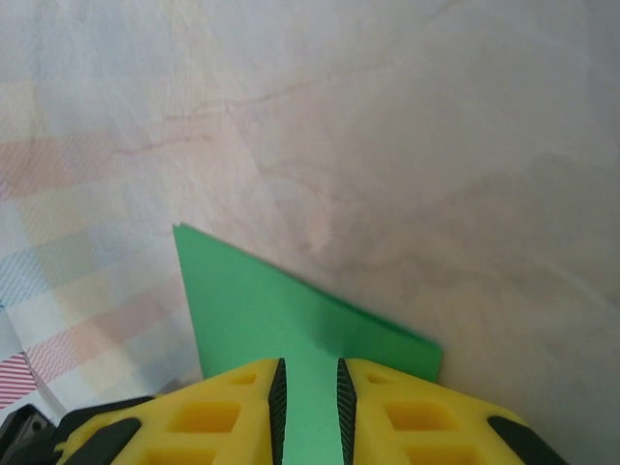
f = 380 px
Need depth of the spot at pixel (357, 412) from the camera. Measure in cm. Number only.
6.6
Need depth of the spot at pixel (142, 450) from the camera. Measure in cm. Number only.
5.5
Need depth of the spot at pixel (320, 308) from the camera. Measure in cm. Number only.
9.6
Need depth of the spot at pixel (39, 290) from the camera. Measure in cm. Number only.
35.1
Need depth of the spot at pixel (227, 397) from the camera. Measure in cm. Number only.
7.0
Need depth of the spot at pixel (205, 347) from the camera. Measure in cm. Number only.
15.2
